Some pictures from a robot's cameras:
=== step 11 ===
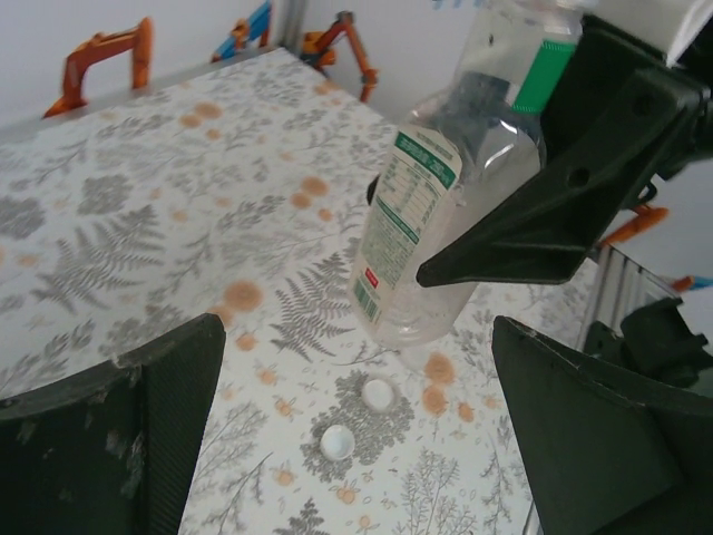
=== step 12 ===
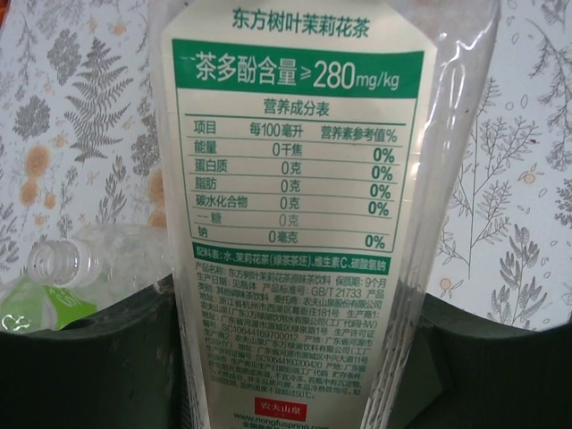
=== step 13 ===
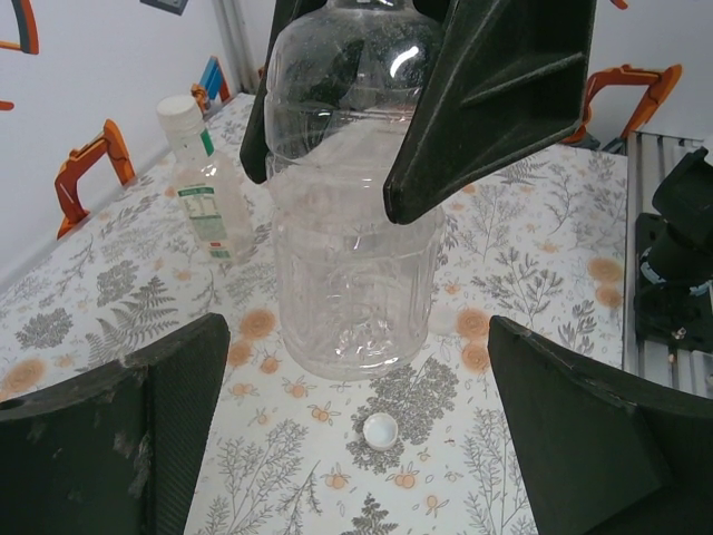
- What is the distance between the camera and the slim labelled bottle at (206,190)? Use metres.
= 0.472
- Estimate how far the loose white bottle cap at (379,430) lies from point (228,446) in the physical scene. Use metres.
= 0.139
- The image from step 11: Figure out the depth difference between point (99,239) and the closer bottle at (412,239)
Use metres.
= 0.254
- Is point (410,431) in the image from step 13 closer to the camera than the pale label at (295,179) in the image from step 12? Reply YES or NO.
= NO.
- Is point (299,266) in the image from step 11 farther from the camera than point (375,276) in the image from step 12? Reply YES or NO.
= YES.
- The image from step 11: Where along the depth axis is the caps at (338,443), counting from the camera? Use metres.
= 0.411
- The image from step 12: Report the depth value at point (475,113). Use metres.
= 0.300
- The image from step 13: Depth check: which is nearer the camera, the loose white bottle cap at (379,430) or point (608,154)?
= loose white bottle cap at (379,430)
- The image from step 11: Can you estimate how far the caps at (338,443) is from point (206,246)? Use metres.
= 0.262
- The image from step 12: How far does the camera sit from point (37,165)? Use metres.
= 0.436
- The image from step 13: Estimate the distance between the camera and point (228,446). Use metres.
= 0.400
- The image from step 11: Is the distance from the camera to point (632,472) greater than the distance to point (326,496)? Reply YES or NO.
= NO.
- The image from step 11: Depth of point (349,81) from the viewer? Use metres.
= 0.880
